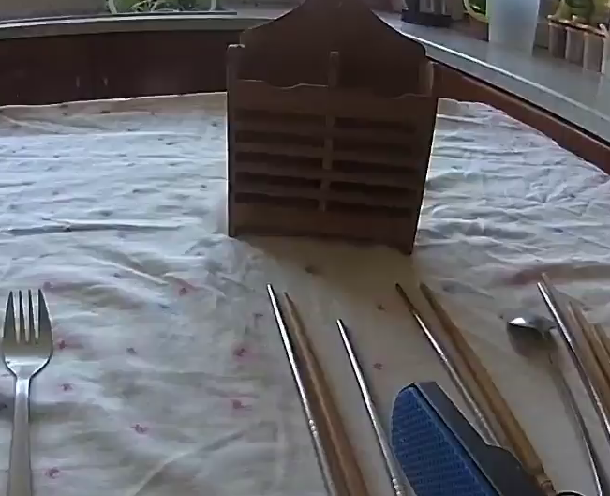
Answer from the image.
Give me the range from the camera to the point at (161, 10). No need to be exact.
1.44m
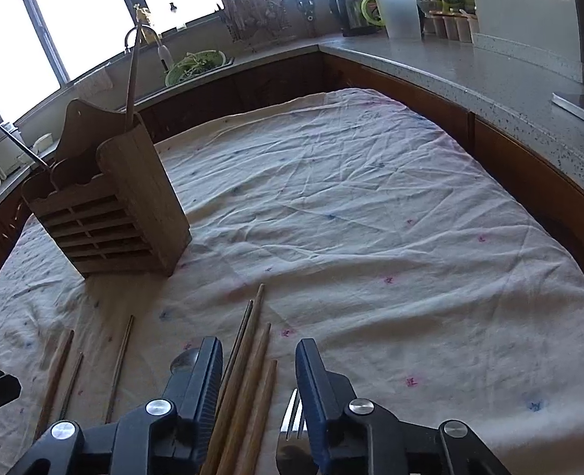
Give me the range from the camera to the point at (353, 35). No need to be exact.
1.11m
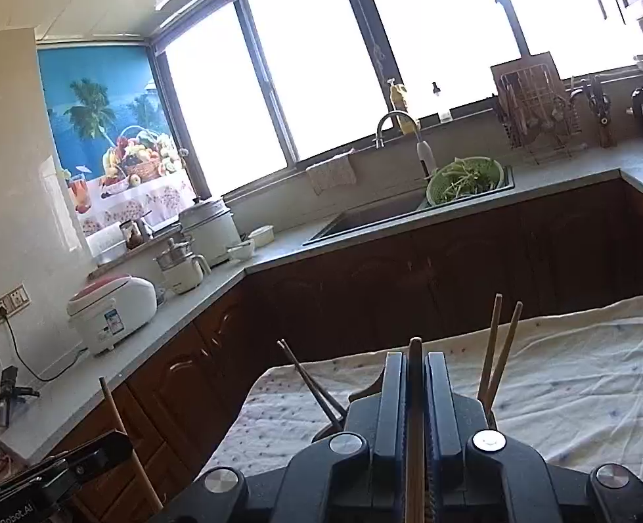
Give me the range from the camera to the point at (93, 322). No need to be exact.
1.22m
